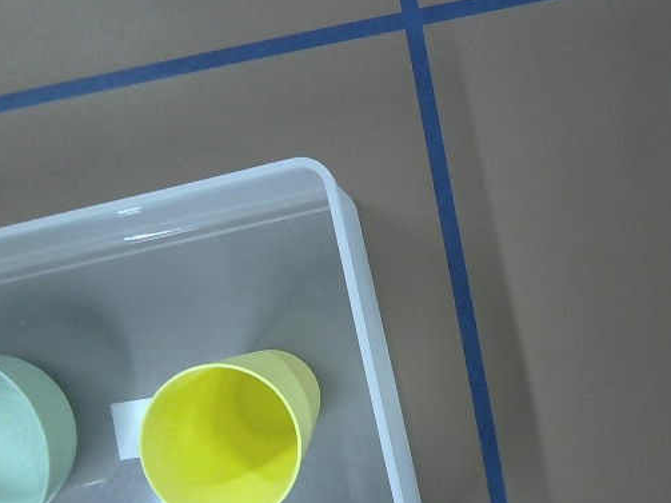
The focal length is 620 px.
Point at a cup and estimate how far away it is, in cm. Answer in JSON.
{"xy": [224, 447], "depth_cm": 33.1}
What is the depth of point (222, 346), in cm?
36.9
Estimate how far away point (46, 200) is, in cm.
37.3
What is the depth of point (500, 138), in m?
0.358
